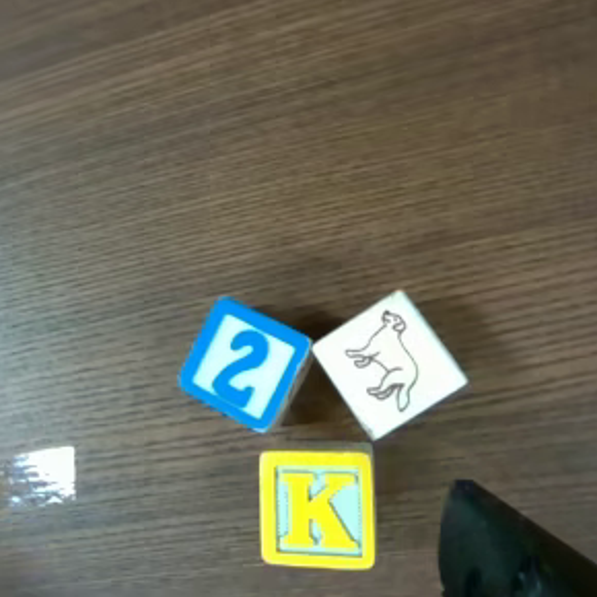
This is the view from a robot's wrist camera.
Prompt: Planning a pinch grasp on the yellow cube: how wide is it in millimetres? Roughly is fine. Digits only.
Response: 28

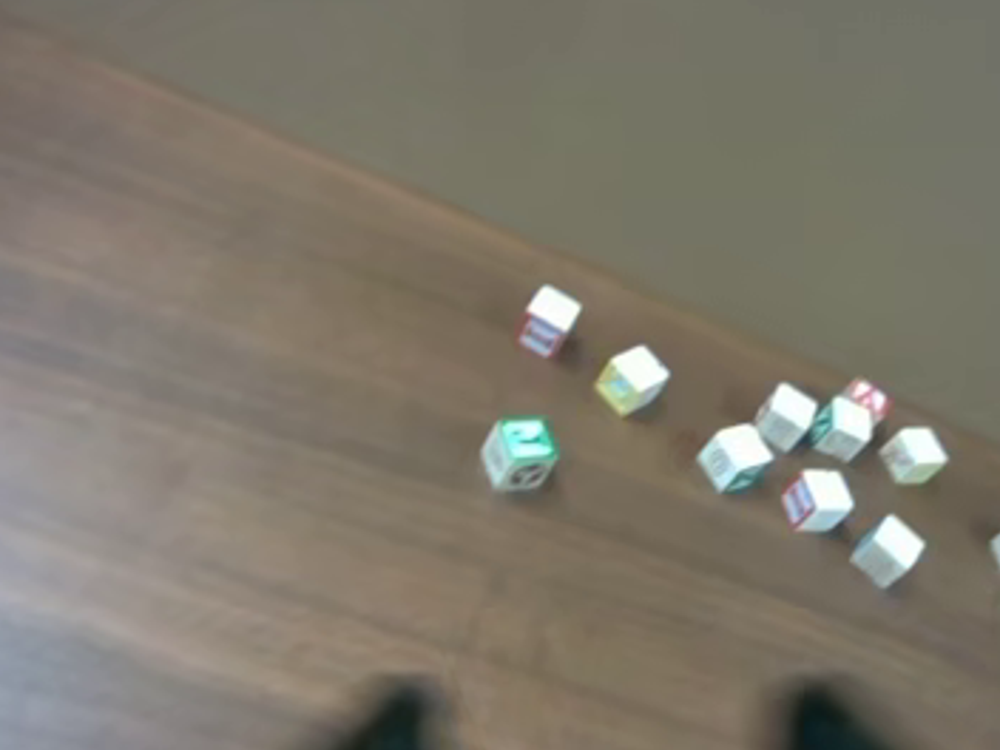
Prompt: Planning a pinch grasp on the green-faced cube at pixel (518, 447): how wide is it in millimetres? Roughly is fine. Digits only.
Response: 41

